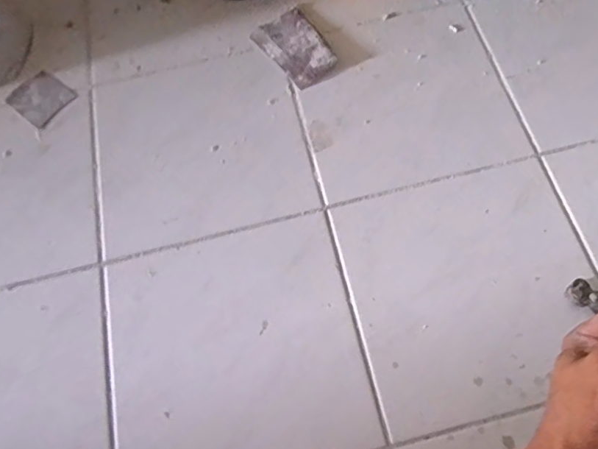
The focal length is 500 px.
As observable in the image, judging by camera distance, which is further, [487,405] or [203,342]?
[203,342]

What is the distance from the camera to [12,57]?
2.651 feet

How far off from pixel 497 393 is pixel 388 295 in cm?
16.5

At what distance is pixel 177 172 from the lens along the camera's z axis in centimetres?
72.5

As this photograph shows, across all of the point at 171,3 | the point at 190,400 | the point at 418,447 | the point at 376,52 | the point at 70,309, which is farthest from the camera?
the point at 171,3

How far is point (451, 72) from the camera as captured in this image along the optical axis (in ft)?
2.43

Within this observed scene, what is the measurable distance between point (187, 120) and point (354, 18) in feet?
1.03

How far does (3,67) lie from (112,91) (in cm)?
16.8

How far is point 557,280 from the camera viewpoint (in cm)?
59.3

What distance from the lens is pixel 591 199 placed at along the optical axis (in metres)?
0.63

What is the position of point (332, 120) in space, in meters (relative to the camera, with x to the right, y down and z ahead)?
(0.049, -0.151, 0.730)

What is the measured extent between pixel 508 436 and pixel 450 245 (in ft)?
0.75

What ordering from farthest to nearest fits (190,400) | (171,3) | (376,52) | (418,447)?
(171,3), (376,52), (190,400), (418,447)

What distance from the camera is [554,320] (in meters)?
0.57

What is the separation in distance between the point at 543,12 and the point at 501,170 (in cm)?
29.8

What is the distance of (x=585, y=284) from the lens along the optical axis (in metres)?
0.58

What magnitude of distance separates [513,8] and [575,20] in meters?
0.10

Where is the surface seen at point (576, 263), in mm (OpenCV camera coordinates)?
(343, 48, 600)

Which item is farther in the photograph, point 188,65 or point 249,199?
point 188,65

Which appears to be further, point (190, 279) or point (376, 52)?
point (376, 52)

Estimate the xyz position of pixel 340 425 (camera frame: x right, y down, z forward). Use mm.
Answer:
(48, 227, 565)

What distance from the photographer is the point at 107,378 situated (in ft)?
2.03

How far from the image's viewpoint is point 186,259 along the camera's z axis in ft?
2.19
